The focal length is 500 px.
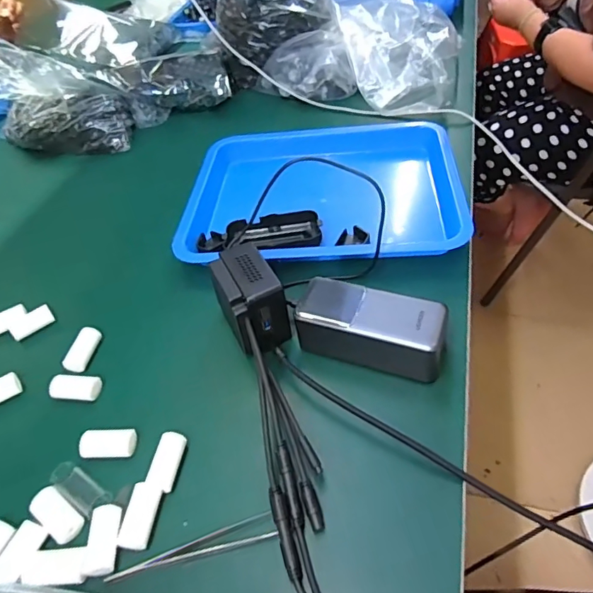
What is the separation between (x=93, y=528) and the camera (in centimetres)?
38.8

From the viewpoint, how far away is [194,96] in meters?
0.834

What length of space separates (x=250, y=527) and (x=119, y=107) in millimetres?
694

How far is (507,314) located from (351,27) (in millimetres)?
920

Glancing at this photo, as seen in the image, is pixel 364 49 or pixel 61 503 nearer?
pixel 61 503

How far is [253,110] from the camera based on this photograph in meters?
0.809

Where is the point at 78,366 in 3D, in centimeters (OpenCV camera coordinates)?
(-21.0, 6.5, 50.0)

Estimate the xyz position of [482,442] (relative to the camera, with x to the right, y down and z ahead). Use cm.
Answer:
(42.4, 32.4, 115.6)

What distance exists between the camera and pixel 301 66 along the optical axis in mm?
817

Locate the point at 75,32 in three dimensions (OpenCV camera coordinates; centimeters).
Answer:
(-47.8, -57.2, 102.7)

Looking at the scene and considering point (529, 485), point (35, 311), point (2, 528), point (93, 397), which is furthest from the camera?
point (529, 485)

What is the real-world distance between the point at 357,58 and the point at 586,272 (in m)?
1.035

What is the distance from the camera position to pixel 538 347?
1279 millimetres

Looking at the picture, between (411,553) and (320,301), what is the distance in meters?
0.203

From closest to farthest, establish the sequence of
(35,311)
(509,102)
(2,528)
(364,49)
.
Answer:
(2,528), (35,311), (364,49), (509,102)

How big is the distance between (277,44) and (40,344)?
61.8 cm

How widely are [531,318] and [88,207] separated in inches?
45.72

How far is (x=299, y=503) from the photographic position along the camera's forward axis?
1.256 ft

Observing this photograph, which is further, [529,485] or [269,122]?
[529,485]

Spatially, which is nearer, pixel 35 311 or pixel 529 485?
pixel 35 311

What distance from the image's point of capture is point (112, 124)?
31.40 inches

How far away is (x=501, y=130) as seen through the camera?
1.091 meters

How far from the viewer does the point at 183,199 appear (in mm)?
631
